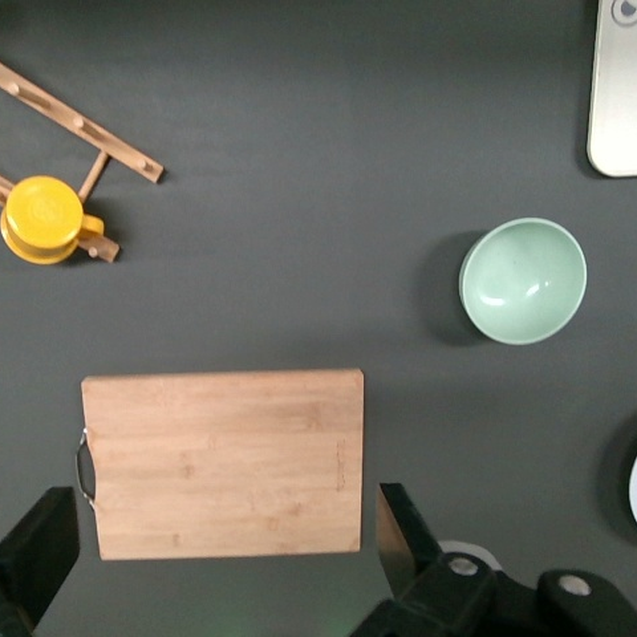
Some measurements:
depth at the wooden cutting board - 62.4 centimeters
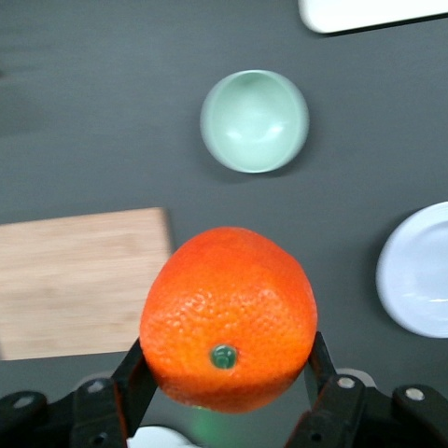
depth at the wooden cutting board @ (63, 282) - 59.5 centimeters
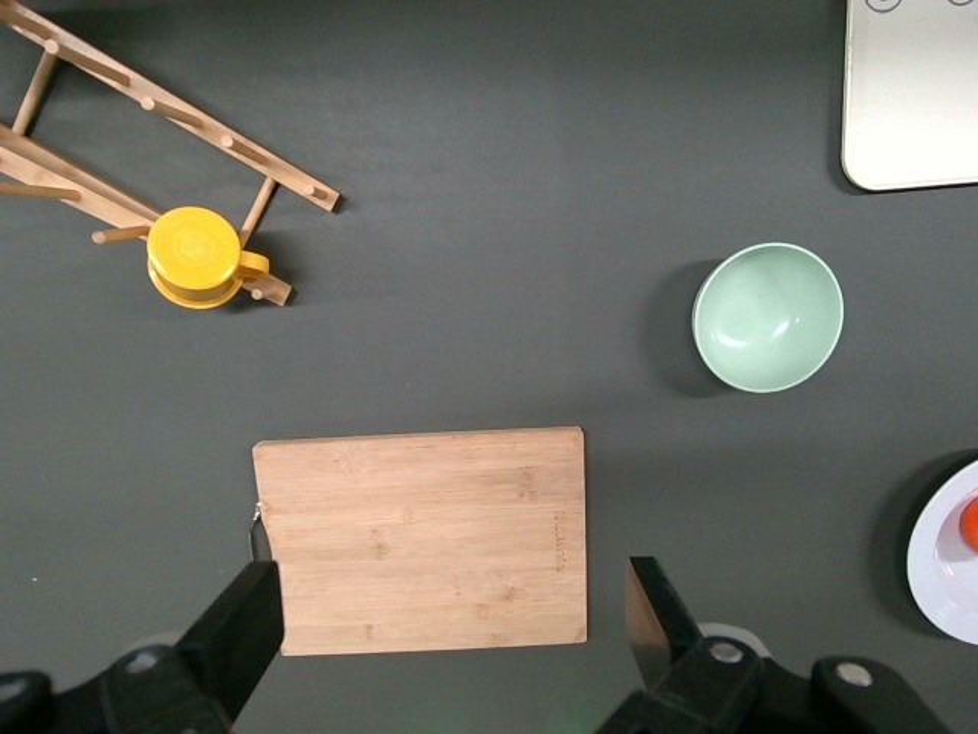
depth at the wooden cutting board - 60.9 centimeters
